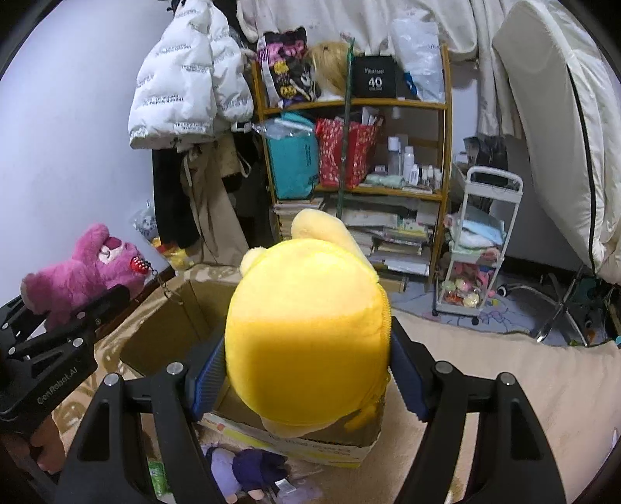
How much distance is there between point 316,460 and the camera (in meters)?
0.17

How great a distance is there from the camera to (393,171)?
0.84 meters

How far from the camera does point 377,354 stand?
0.302ft

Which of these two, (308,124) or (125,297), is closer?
(125,297)

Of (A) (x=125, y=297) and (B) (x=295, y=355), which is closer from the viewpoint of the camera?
(B) (x=295, y=355)

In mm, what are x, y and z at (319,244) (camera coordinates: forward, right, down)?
(105, 4, -6)

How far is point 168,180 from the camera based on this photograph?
31.87 inches

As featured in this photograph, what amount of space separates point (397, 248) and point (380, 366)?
909mm

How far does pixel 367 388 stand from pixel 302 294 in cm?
5.0

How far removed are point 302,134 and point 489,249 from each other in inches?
28.75

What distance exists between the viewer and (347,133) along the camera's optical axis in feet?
2.30

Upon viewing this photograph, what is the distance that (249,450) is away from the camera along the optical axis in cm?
18.0

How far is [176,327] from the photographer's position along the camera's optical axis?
10.05 inches

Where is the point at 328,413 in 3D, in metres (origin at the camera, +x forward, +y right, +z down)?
(0.087, 0.008, 0.067)

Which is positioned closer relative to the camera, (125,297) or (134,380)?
(134,380)

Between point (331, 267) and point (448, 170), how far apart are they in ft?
2.55

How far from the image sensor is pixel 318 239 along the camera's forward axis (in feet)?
0.38
